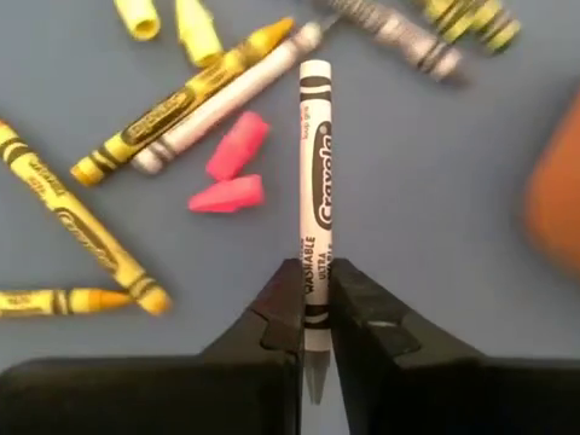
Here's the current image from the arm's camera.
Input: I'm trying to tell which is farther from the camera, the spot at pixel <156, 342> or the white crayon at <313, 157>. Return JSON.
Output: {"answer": "spot at pixel <156, 342>"}
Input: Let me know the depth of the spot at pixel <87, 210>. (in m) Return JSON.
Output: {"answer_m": 0.135}
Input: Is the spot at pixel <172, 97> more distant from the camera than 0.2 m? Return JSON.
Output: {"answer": false}
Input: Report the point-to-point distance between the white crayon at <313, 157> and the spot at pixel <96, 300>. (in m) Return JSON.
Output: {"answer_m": 0.090}
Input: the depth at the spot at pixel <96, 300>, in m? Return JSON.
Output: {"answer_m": 0.132}
